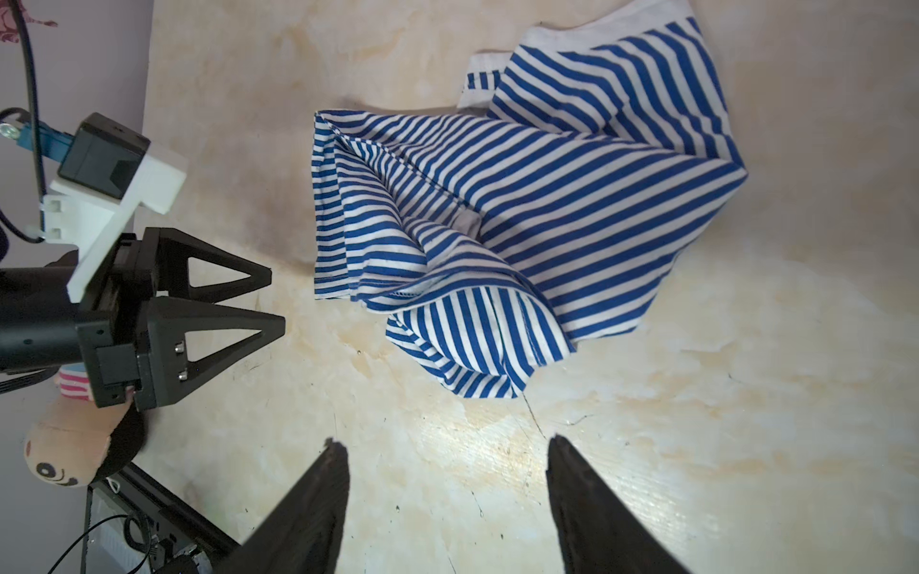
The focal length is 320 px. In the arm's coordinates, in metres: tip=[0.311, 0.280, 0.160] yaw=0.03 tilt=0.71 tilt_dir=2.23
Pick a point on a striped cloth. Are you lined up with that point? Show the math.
Striped cloth: pixel (509, 228)
Where the gripper would land, going straight down: (523, 379)
Error right in the image ≈ -0.007 m
Error up in the image ≈ 0.085 m
Image right, in the arm's axes = (cos(yaw), sin(yaw)) = (cos(0.03), sin(0.03)) = (1.000, 0.030)
Image up, in the arm's axes = (-sin(yaw), cos(yaw)) = (-0.030, 1.000)
Move = error right × image right + error up × image up = -0.007 × (1.000, 0.030) + 0.085 × (-0.030, 1.000) = (-0.010, 0.085) m
New position = tip + move = (0.311, 0.280) + (-0.010, 0.085) = (0.301, 0.365) m
Distance to move = √((-0.010)² + 0.085²) = 0.086 m
Lined up (within 0.02 m)? 0.086 ≥ 0.02, so no
